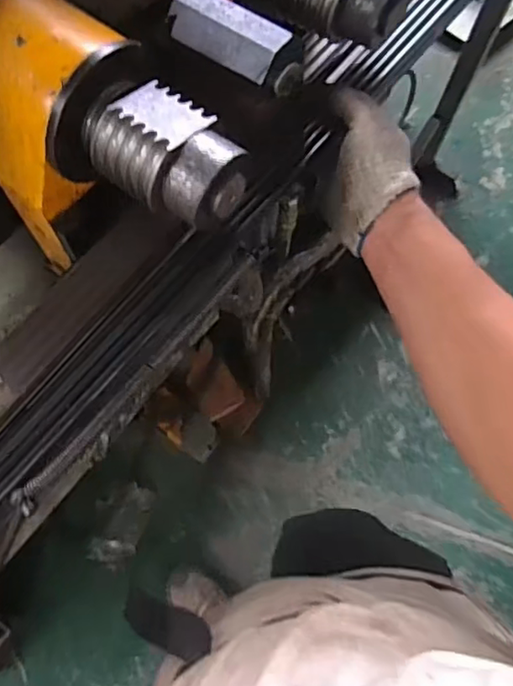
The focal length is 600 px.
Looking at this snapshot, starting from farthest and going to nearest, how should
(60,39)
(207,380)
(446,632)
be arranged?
(207,380) → (446,632) → (60,39)

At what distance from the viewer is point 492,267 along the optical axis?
1.72 m

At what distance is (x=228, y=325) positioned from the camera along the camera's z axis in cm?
146.7

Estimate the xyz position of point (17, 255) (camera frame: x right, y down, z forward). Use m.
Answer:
(-0.344, -0.126, 0.813)

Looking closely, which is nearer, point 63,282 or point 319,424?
point 63,282

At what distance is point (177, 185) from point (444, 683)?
1.009ft

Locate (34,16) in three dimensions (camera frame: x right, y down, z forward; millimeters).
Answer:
(-175, -257, 413)

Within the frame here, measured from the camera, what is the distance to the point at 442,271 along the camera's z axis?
467mm

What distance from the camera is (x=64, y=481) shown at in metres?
1.35

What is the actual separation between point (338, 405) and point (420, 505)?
269mm

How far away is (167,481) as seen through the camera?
4.929 ft

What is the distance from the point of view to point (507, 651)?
19.46 inches

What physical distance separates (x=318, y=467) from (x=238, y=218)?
1.10 meters

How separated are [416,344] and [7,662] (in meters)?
1.29

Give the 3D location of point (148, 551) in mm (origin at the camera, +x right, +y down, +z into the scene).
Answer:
(-254, 445, 1445)

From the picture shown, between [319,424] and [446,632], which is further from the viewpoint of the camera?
[319,424]

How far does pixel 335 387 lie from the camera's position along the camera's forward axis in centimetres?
158.1

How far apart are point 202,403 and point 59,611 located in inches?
21.20

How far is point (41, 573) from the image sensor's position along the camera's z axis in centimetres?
142.1

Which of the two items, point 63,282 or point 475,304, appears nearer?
point 475,304

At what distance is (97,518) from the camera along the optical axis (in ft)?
4.77

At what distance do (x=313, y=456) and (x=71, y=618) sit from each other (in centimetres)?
64.2

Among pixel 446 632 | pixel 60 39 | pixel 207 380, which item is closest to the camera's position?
pixel 60 39
